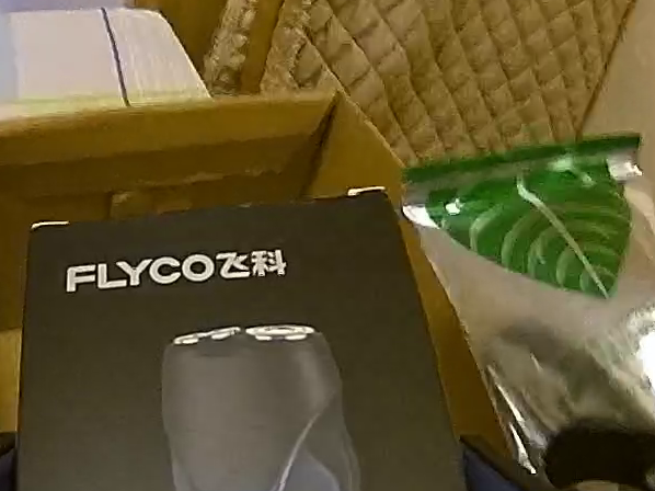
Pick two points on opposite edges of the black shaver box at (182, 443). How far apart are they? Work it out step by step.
True size ~ 7.4 cm
Edges: (19, 446), (454, 438)
Apparent size = sqrt((454 - 19)**2 + (446 - 438)**2) = 435 px
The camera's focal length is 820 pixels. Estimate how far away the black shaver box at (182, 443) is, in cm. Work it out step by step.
Depth = focal length * true size / apparent size = 820 * 7.4 / 435 = 13.9 cm
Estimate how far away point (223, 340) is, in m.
0.145
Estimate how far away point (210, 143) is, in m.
0.354
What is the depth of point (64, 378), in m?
0.140
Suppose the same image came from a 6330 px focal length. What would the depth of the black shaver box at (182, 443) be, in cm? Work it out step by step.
Depth = focal length * true size / apparent size = 6330 * 7.4 / 435 = 107.7 cm
